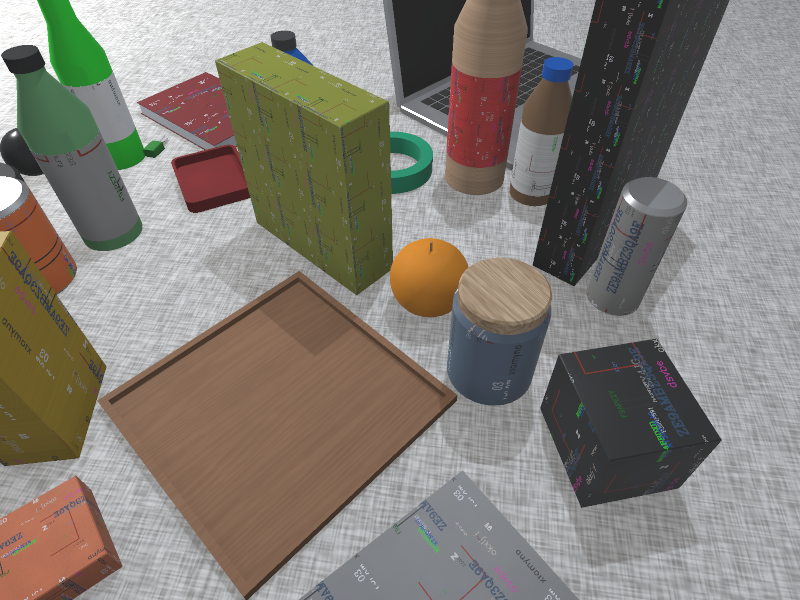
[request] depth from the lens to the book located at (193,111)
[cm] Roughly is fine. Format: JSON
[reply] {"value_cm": 79}
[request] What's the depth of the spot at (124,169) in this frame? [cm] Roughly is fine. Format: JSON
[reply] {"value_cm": 72}
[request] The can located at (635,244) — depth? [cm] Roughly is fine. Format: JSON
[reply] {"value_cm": 48}
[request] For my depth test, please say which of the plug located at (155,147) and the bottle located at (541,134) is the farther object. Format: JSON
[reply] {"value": "plug"}
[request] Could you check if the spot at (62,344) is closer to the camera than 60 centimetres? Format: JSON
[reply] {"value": true}
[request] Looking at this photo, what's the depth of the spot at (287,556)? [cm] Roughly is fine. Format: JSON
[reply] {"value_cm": 39}
